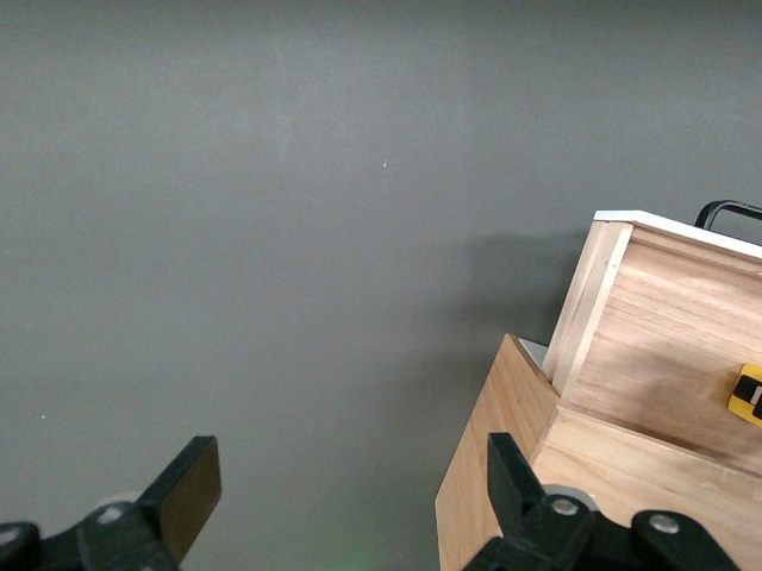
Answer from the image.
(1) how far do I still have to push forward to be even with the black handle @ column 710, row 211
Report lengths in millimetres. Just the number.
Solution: 235
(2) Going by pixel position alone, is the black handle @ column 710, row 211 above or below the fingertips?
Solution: above
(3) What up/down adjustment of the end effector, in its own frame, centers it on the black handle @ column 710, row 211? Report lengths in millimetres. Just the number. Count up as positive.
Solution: 110
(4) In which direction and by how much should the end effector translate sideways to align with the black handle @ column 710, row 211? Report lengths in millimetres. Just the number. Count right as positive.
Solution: 286
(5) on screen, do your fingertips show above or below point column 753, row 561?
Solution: above
